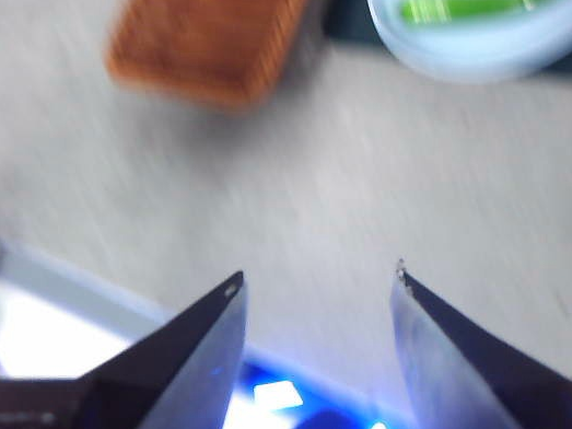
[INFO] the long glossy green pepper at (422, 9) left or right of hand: right
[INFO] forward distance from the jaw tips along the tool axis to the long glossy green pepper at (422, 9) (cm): 36.3
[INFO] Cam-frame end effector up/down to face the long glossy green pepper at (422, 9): up
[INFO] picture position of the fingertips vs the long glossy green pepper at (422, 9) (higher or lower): lower
